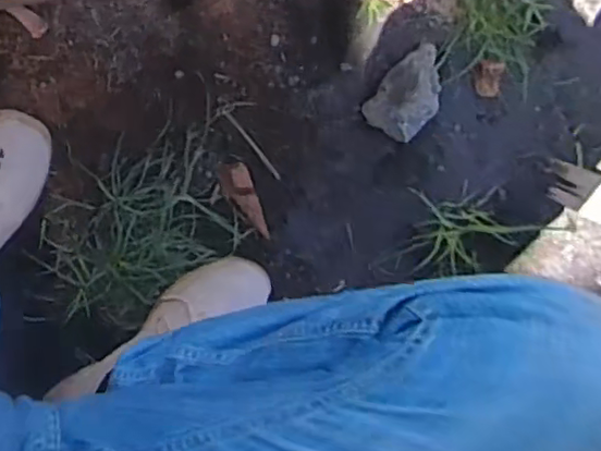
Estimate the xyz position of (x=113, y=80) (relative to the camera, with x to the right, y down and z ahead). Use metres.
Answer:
(-0.190, -0.148, 0.647)

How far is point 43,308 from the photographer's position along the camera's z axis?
0.676 metres

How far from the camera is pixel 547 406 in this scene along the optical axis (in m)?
0.369

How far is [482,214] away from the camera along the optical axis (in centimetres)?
81.2

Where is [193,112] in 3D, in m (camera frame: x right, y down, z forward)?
(-0.114, -0.120, 0.692)

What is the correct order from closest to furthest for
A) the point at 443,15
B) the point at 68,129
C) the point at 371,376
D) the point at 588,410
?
1. the point at 588,410
2. the point at 371,376
3. the point at 68,129
4. the point at 443,15

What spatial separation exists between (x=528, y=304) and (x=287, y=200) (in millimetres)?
407

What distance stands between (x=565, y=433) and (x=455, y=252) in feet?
1.509

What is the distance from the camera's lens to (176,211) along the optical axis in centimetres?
71.1

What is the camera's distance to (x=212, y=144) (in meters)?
0.710

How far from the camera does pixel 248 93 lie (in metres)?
0.708

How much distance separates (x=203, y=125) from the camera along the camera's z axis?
700mm

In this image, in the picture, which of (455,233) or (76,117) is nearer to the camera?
(76,117)

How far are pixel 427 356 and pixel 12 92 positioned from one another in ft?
1.500

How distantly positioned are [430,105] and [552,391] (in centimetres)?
40.4

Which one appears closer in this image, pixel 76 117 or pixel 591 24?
pixel 76 117

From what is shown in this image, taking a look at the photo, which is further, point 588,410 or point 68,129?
point 68,129

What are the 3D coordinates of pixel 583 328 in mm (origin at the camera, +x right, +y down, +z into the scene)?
(137, 48, 384)

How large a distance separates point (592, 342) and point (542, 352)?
2.5cm

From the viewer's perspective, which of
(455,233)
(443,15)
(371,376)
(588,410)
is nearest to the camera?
(588,410)

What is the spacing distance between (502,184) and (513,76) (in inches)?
4.84

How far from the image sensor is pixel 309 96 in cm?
72.8

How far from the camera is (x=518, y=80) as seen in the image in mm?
753
